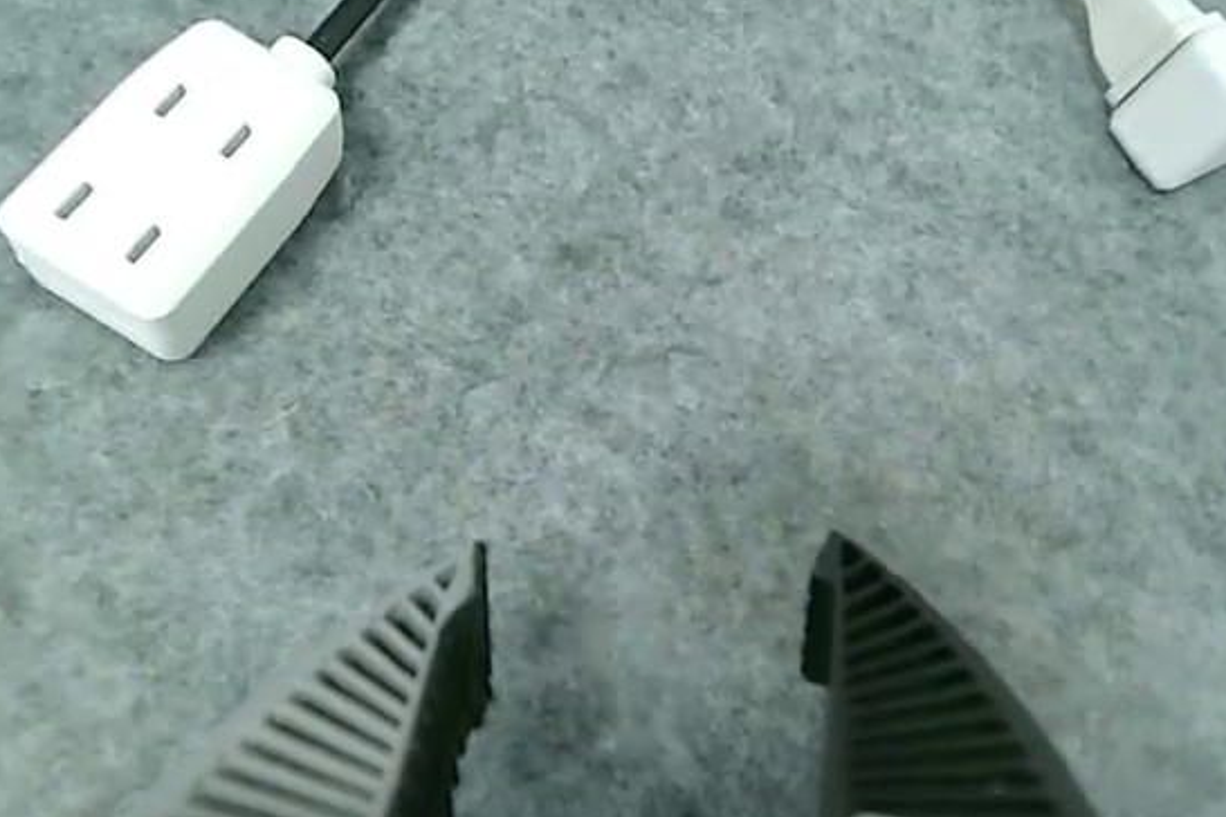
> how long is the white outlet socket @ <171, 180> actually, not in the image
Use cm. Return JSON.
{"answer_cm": 5}
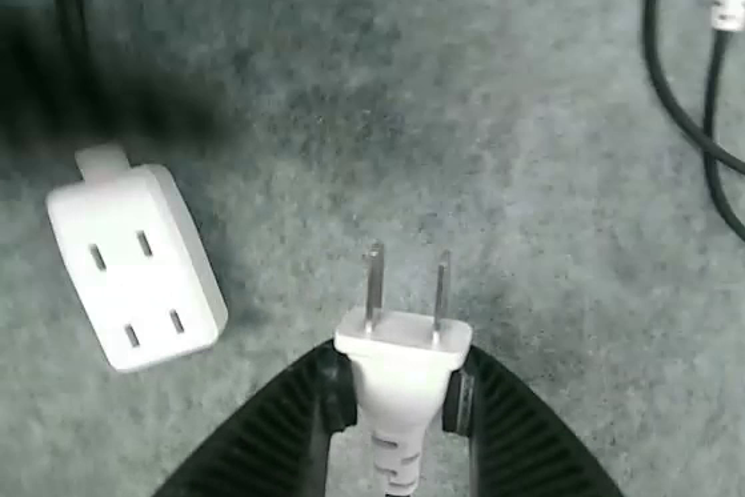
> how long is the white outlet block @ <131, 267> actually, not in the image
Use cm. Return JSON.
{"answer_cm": 6}
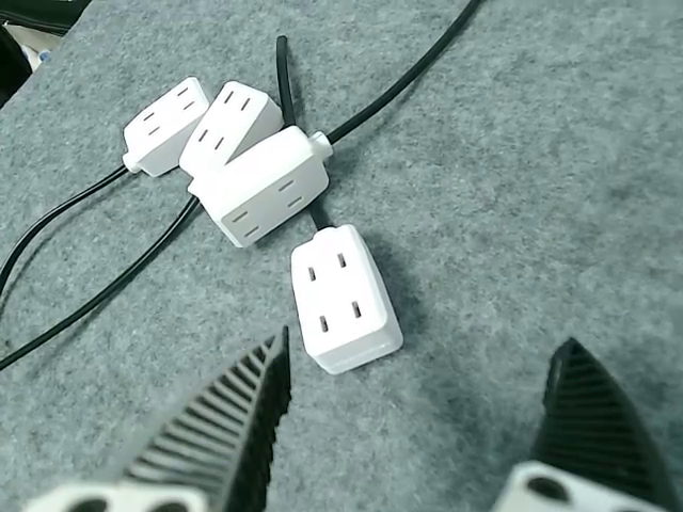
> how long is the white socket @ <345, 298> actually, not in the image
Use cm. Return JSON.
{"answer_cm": 5}
